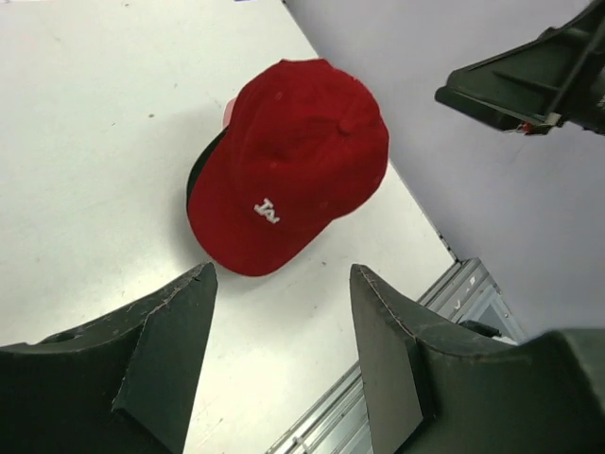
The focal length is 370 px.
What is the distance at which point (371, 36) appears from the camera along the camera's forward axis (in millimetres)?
712

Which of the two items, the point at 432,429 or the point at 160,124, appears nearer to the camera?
the point at 432,429

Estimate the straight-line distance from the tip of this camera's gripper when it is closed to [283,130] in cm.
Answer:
23.7

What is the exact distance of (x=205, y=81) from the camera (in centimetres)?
61.9

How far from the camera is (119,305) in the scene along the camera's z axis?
45.1 cm

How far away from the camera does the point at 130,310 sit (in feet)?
0.309

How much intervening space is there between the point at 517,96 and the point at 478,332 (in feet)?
1.137

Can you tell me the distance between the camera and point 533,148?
0.610m

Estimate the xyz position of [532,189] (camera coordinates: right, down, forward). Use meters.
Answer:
(0.413, -0.071, 0.640)

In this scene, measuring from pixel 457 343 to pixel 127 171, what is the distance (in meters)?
0.522

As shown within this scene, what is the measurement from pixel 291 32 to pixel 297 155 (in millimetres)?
514

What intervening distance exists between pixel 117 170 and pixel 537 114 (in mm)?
483

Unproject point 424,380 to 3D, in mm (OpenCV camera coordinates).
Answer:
(22, 25, 63)

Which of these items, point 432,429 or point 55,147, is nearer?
point 432,429

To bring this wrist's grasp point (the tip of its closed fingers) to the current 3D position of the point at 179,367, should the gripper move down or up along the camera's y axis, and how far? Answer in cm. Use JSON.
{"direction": "down", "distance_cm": 2.2}

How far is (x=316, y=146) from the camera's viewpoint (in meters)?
0.360

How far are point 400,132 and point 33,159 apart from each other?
633mm

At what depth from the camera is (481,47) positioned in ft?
1.965

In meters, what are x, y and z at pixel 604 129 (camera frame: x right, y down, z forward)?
(0.255, -0.084, 0.302)

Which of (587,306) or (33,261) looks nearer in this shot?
(33,261)

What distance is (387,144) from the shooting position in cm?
40.2

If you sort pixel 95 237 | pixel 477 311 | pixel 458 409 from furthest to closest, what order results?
pixel 477 311
pixel 95 237
pixel 458 409

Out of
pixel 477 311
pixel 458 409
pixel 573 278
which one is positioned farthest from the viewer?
pixel 477 311

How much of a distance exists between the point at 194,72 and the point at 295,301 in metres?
0.410

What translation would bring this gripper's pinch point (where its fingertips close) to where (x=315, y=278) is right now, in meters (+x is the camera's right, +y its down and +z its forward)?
(0.037, 0.059, 0.441)

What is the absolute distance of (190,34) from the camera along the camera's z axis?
0.638 m

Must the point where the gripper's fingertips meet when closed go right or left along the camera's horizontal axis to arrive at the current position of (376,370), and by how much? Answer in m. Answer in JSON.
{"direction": "right", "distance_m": 0.027}
